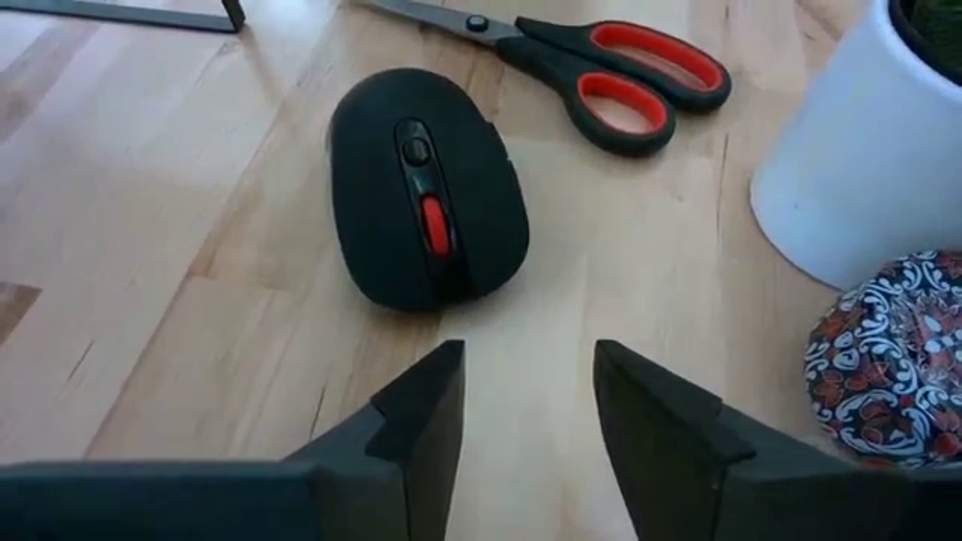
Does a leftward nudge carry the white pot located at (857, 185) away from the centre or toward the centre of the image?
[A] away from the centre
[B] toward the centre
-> B
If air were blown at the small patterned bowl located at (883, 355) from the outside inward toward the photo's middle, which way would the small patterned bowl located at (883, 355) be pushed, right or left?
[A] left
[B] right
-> A
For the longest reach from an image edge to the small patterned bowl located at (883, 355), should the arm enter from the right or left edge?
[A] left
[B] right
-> A
